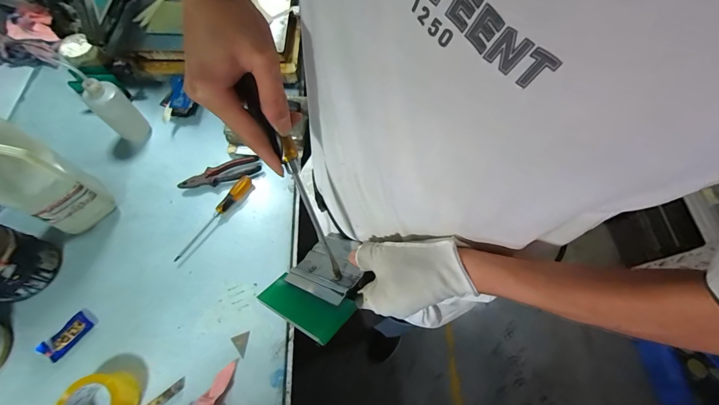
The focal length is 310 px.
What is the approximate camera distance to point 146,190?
0.753m

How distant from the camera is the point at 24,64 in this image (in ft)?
3.105

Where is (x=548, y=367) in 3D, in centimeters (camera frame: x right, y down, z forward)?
(79.8, 69.6, 131.8)

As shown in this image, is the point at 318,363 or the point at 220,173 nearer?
the point at 220,173

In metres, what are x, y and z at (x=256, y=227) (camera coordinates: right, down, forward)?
(-0.245, 0.059, 0.743)

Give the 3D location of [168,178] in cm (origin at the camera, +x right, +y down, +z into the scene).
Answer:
(-47.0, -5.8, 76.9)

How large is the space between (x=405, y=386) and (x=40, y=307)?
117.8cm

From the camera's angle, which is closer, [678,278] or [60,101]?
[678,278]

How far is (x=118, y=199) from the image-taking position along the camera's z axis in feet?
2.522

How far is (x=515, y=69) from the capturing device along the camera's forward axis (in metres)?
0.141

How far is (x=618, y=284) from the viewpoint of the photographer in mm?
258

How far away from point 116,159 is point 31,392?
1.713ft

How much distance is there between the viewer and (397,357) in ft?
4.340

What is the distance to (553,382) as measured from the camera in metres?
1.297

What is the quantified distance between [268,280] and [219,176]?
0.927ft

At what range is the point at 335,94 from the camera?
248 millimetres

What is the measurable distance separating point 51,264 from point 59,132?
16.21 inches

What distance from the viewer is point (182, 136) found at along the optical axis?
2.752ft

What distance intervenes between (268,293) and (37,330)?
599 mm

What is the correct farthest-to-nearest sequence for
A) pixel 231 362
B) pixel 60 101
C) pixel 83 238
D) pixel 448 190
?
1. pixel 60 101
2. pixel 83 238
3. pixel 231 362
4. pixel 448 190

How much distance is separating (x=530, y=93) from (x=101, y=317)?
84.0cm

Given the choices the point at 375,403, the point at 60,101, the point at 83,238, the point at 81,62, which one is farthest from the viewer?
the point at 375,403

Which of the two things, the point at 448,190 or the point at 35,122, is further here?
the point at 35,122
